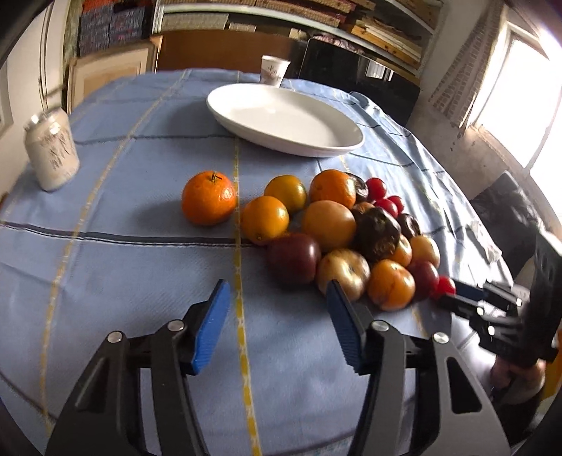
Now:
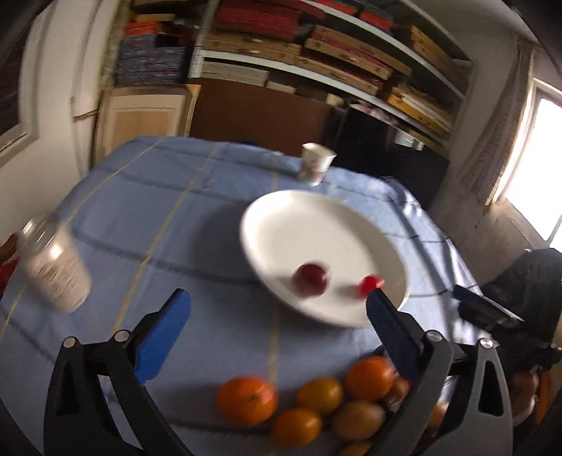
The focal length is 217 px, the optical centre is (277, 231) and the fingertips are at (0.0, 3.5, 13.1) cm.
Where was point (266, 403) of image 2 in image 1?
[228, 185]
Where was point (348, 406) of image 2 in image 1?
[314, 204]
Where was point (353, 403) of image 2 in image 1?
[319, 201]
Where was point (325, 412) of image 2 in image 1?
[292, 210]
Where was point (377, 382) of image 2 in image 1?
[341, 192]
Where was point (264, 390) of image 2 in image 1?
[226, 176]
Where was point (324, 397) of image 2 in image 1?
[287, 189]
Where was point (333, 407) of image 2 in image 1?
[299, 206]
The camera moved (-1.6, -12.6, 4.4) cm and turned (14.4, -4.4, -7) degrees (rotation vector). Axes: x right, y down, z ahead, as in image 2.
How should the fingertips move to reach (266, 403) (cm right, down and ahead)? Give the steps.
Same point in image 1: (228, 185)
Lens distortion: too large to triangulate
Depth by eye: about 12.4 cm
Right of the camera: about -0.9 cm
Down from the camera: about 12.9 cm
From the fingertips = (right, down, depth) - fingertips = (-0.9, 12.9, 12.4) - (0.0, 3.5, 13.1) = (-0.9, 9.4, -0.7) cm
Would the fingertips close on that exact spot? no
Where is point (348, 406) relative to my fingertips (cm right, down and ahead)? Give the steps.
Same point in image 1: (314, 204)
Lens distortion: too large to triangulate
Depth by eye: about 13.2 cm
Right of the camera: about 6.0 cm
Down from the camera: about 15.0 cm
From the fingertips = (right, down, depth) - fingertips = (6.0, 15.0, 13.2) - (0.0, 3.5, 13.1) = (6.0, 11.5, 0.1) cm
Would the fingertips close on that exact spot? no
